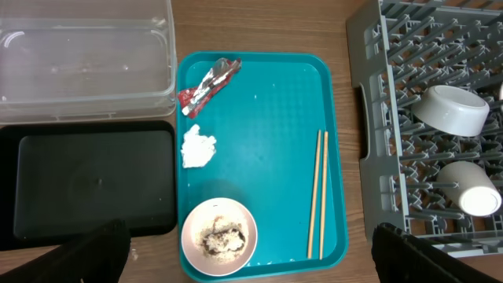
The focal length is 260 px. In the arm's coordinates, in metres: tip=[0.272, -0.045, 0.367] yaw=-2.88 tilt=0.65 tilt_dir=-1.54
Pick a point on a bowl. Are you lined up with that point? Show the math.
Bowl: pixel (218, 207)
Where the gripper would land, going straight down: (215, 198)
Gap right in the image ≈ 0.007 m
Gap up in the image ≈ -0.017 m
Image right, in the arm's axes = (cos(yaw), sin(yaw)) = (cos(-2.88), sin(-2.88)) = (-0.966, -0.259)
Image up, in the arm's axes = (-sin(yaw), cos(yaw)) = (0.259, -0.966)
Move = gap right * image right + gap up * image up = 0.007 * (-0.966, -0.259) + (-0.017) * (0.259, -0.966) = (-0.011, 0.015) m
New position = tip + move = (0.272, -0.045) + (-0.011, 0.015) = (0.261, -0.030) m
Length of the move = sqrt((-0.011)^2 + 0.015^2) = 0.019 m
Lined up (within 0.02 m)? 0.019 < 0.02, so yes
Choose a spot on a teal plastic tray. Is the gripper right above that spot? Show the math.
Teal plastic tray: pixel (264, 116)
Where the gripper would land, going straight down: (215, 198)
Gap right in the image ≈ 0.091 m
Gap up in the image ≈ 0.153 m
Image right, in the arm's axes = (cos(yaw), sin(yaw)) = (cos(-2.88), sin(-2.88)) = (-0.966, -0.259)
Image up, in the arm's axes = (-sin(yaw), cos(yaw)) = (0.259, -0.966)
Move = gap right * image right + gap up * image up = 0.091 * (-0.966, -0.259) + 0.153 * (0.259, -0.966) = (-0.048, -0.171) m
New position = tip + move = (0.272, -0.045) + (-0.048, -0.171) = (0.224, -0.216) m
Length of the move = sqrt((-0.048)^2 + (-0.171)^2) = 0.178 m
Lined up (within 0.02 m)? 0.178 >= 0.02, so no
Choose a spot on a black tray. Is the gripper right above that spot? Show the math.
Black tray: pixel (88, 172)
Where the gripper would land, going straight down: (215, 198)
Gap right in the image ≈ -0.214 m
Gap up in the image ≈ 0.040 m
Image right, in the arm's axes = (cos(yaw), sin(yaw)) = (cos(-2.88), sin(-2.88)) = (-0.966, -0.259)
Image up, in the arm's axes = (-sin(yaw), cos(yaw)) = (0.259, -0.966)
Move = gap right * image right + gap up * image up = -0.214 * (-0.966, -0.259) + 0.040 * (0.259, -0.966) = (0.217, 0.017) m
New position = tip + move = (0.272, -0.045) + (0.217, 0.017) = (0.489, -0.028) m
Length of the move = sqrt(0.217^2 + 0.017^2) = 0.218 m
Lined up (within 0.02 m)? 0.218 >= 0.02, so no
